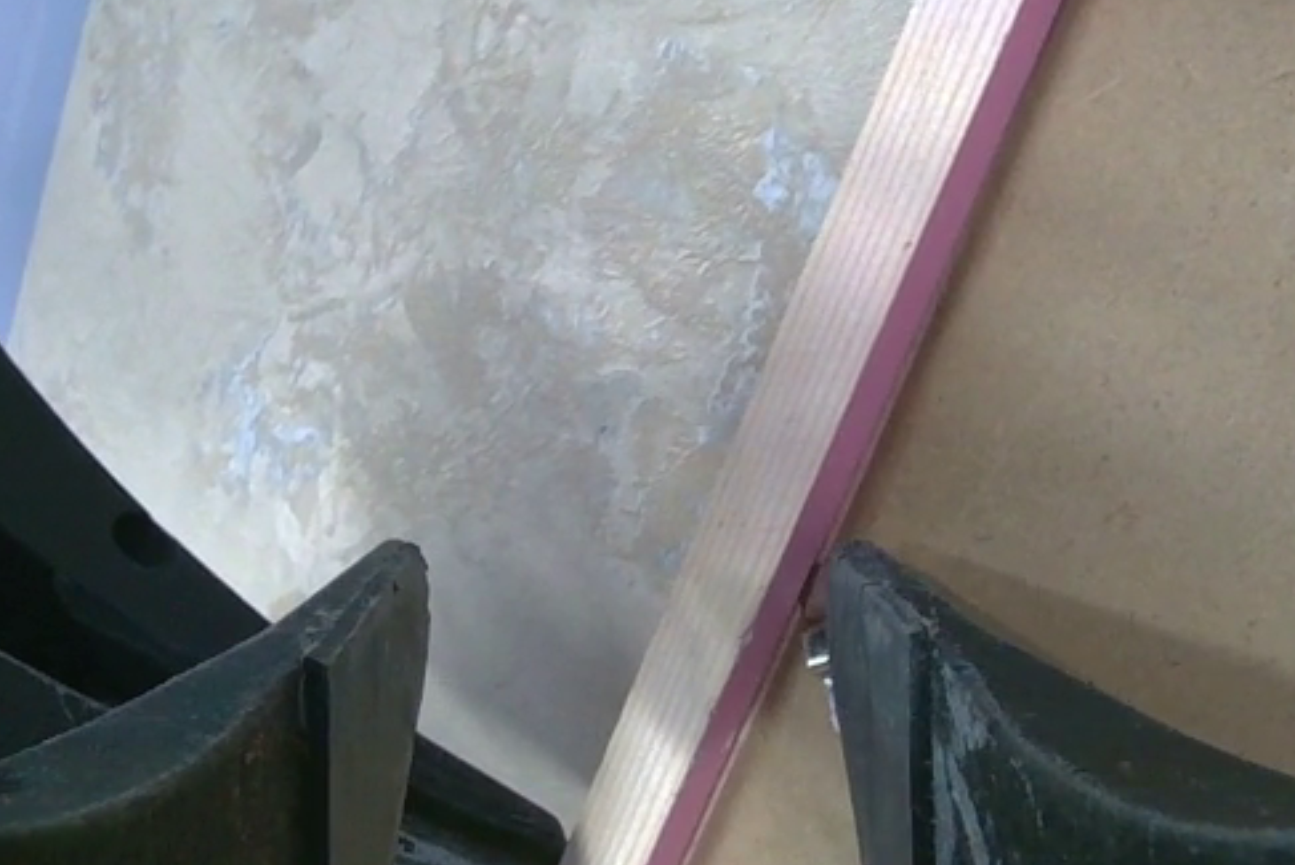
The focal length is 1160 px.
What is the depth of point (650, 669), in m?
0.171
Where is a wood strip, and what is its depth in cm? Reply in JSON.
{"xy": [753, 552], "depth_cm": 15.8}
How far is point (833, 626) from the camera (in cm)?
14.6
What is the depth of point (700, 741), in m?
0.163
